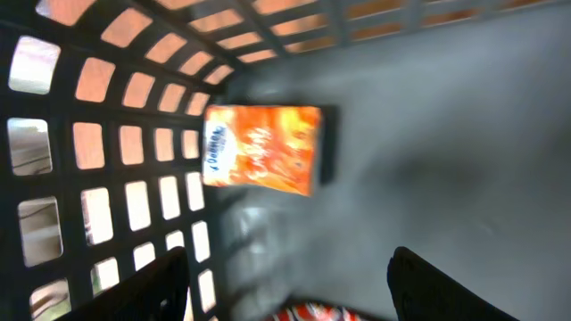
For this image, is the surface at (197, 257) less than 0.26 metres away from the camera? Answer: Yes
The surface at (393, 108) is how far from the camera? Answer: 0.182 metres
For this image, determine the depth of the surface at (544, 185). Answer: 0.161 metres
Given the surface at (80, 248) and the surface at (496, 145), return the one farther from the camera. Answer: The surface at (496, 145)
